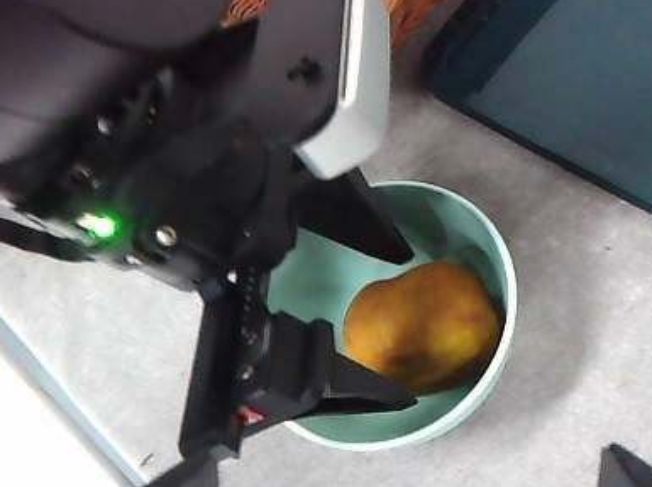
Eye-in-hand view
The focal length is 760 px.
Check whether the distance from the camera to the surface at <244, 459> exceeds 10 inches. yes
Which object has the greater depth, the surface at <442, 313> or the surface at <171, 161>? the surface at <442, 313>
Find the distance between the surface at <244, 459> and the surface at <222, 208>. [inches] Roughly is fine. about 7 inches
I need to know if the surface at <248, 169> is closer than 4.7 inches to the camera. no
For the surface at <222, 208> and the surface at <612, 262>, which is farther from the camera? the surface at <612, 262>
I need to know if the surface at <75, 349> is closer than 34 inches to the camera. yes
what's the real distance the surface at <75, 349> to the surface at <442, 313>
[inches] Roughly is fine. about 9 inches
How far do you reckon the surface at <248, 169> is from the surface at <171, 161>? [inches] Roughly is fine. about 1 inch
